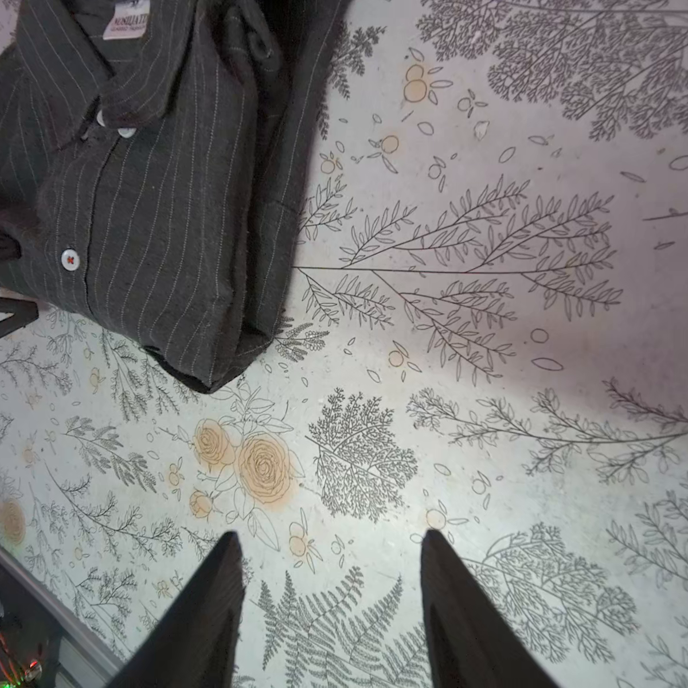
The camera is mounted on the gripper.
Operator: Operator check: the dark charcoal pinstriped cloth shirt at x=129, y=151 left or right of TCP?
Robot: left
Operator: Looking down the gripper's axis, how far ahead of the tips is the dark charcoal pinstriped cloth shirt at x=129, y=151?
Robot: 18.2cm or so.
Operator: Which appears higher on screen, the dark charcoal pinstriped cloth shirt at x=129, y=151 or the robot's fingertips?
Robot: In the photo, the dark charcoal pinstriped cloth shirt at x=129, y=151 appears higher than the robot's fingertips.
